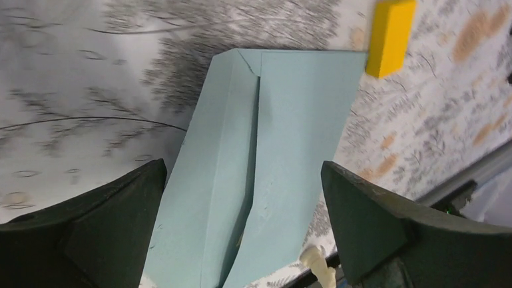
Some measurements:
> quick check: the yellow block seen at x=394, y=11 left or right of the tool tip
right
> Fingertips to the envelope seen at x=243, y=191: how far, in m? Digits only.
0.054
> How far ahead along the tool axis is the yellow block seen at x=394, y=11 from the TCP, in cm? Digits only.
9.0
